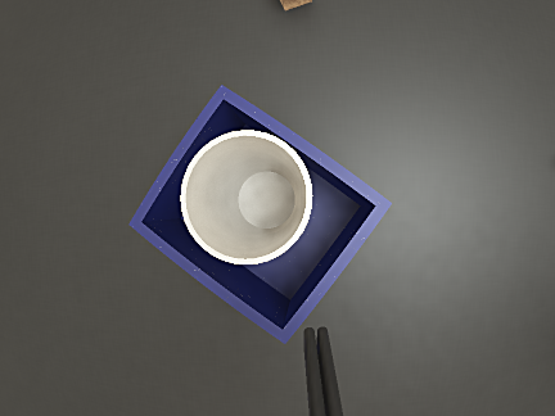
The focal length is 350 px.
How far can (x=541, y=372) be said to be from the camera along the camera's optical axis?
0.246 m

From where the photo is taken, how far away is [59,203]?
0.296 m

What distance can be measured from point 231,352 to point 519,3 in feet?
1.441

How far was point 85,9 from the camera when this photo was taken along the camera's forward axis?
0.966 ft

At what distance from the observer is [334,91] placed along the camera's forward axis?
26.8cm

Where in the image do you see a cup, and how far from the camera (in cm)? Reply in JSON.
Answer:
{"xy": [246, 197], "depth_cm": 26.9}

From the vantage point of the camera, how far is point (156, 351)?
0.286 meters

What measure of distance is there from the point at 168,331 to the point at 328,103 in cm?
23.8

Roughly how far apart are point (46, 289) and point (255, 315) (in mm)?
249

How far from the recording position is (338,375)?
0.880 ft

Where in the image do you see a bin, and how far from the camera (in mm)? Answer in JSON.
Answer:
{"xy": [287, 271], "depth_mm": 270}

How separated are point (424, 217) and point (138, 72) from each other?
0.281 metres

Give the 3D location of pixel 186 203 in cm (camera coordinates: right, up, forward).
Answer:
(-5.0, 0.3, 18.6)

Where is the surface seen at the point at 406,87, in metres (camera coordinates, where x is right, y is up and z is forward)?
(0.106, 0.101, 0.261)

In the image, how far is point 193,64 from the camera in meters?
0.280

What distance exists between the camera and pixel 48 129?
0.298 m

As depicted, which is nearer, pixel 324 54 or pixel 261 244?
pixel 261 244
